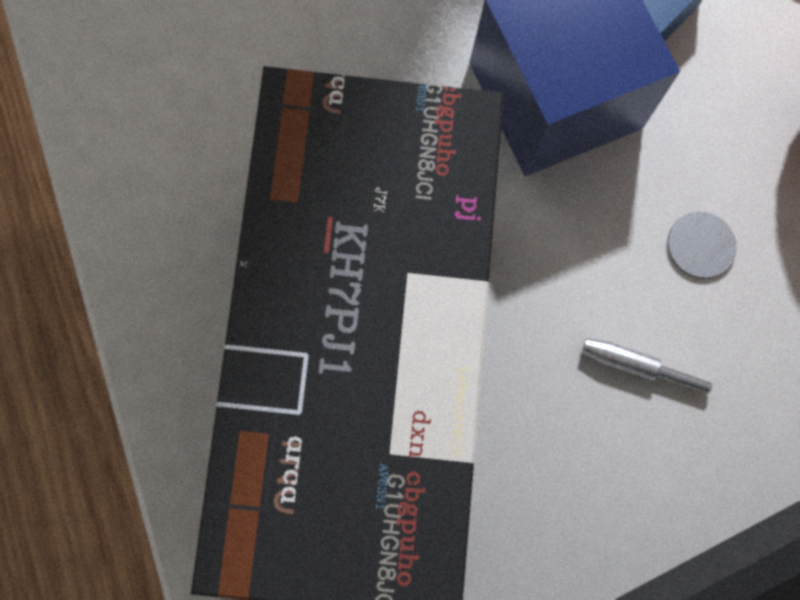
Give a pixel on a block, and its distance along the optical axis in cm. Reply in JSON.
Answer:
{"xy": [570, 73], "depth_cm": 35.1}

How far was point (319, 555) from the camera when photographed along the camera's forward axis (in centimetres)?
28.0

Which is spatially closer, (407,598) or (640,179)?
(407,598)

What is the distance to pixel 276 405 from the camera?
28.8cm

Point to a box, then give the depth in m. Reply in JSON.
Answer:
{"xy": [353, 344], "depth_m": 0.293}

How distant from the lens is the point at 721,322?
1.249 feet

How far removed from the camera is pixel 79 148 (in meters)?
0.38

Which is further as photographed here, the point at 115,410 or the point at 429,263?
the point at 115,410

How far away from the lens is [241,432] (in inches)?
11.27

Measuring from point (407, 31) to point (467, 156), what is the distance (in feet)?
0.36

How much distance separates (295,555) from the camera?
0.918ft

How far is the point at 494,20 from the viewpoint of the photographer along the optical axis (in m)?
0.35

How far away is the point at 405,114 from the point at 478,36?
80 millimetres

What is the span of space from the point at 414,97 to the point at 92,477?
1.04 metres

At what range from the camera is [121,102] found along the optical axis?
38.9 cm

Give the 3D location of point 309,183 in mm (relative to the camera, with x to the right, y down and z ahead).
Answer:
(-23, -30, 303)

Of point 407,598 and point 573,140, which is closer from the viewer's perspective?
point 407,598

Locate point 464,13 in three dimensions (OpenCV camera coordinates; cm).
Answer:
(2.2, -9.8, 40.3)

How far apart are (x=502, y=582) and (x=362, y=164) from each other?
138 millimetres
